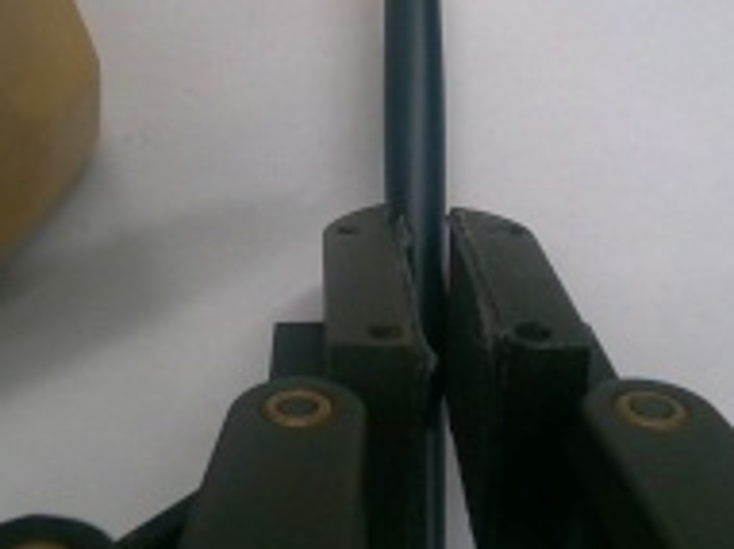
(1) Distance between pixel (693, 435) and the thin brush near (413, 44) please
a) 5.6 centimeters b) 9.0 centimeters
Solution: a) 5.6 centimeters
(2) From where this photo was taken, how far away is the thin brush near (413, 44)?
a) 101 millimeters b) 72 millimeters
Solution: a) 101 millimeters
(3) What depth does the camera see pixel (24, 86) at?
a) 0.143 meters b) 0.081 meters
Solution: b) 0.081 meters
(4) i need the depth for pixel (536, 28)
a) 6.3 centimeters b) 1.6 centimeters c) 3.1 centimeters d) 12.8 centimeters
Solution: d) 12.8 centimeters
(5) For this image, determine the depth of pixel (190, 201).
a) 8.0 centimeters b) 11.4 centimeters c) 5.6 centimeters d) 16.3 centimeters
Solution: b) 11.4 centimeters
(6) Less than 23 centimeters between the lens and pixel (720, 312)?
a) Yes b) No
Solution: a) Yes
